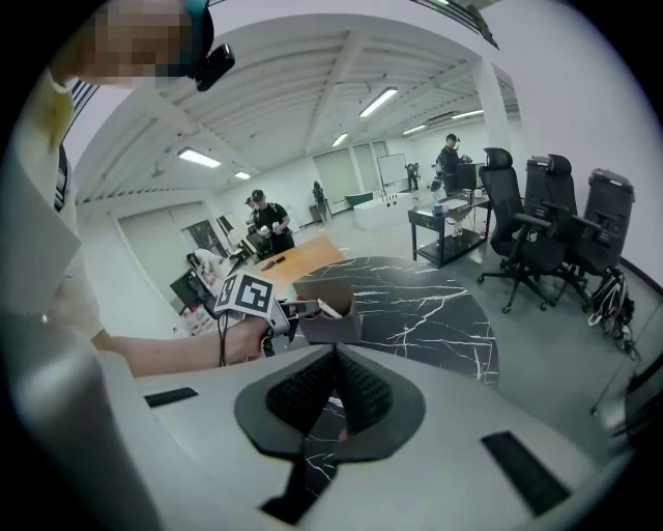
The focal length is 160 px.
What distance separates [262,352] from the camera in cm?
22.9

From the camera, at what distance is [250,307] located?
0.738ft

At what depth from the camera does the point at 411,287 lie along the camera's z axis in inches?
16.69

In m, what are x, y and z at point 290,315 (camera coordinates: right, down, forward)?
(-0.083, 0.095, 0.279)

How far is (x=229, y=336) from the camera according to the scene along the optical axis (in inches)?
8.41

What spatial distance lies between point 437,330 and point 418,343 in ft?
0.18

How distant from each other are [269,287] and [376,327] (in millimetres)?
257

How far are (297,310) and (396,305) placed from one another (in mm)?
253

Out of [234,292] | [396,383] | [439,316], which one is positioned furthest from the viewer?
[439,316]

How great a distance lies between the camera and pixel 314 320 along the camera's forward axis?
0.34 metres

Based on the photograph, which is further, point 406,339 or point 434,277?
point 434,277

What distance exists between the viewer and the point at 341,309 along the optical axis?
1.297ft

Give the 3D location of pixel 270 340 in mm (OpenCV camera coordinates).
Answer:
(-108, 127, 238)

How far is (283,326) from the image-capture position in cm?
24.5

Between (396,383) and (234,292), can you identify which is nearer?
(396,383)

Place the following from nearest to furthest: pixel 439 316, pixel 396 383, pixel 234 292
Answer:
1. pixel 396 383
2. pixel 234 292
3. pixel 439 316

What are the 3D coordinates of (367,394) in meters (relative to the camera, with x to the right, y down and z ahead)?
(0.017, 0.070, 0.069)

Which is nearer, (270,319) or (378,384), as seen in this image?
(378,384)

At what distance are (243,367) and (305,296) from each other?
343 millimetres

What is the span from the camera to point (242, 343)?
214 mm

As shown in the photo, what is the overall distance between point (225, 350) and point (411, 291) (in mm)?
447

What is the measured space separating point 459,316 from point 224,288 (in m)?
0.49

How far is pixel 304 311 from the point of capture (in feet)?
0.99
